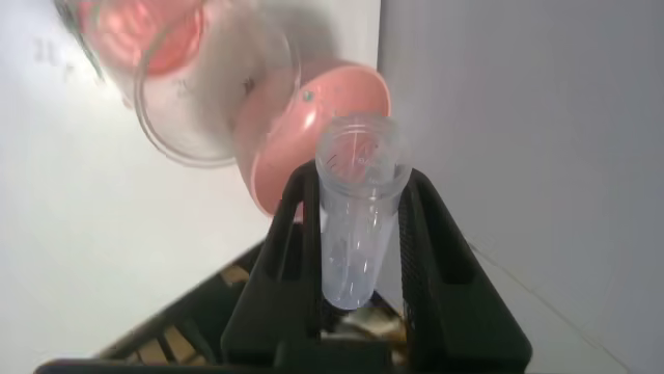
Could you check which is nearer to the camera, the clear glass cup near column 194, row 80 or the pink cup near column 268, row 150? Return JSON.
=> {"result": "clear glass cup"}
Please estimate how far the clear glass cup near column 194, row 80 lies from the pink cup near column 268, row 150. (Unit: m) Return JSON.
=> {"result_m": 0.100}
